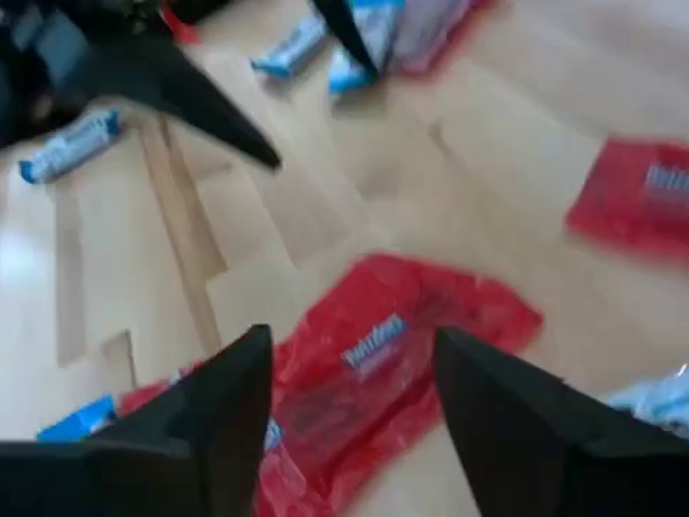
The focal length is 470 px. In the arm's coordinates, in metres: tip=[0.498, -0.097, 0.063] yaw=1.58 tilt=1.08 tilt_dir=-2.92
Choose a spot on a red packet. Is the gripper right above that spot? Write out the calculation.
Red packet: at (375, 352)
Going straight down, the gripper lands at: (410, 429)
Offset right in the picture ≈ -0.009 m
Offset up in the picture ≈ 0.028 m
Picture right, in the arm's axes = (cos(yaw), sin(yaw)) = (cos(1.58), sin(1.58)) = (-0.009, 1.000)
Picture up, in the arm's axes = (-sin(yaw), cos(yaw)) = (-1.000, -0.009)
Move = offset right × picture right + offset up × picture up = -0.009 × (-0.009, 1.000) + 0.028 × (-1.000, -0.009) = (-0.028, -0.009) m
Goal = tip + move = (0.498, -0.097) + (-0.028, -0.009) = (0.470, -0.106) m
Length of the move = √((-0.028)² + (-0.009)²) = 0.029 m
Lined up (within 0.02 m)? 0.029 ≥ 0.02, so no
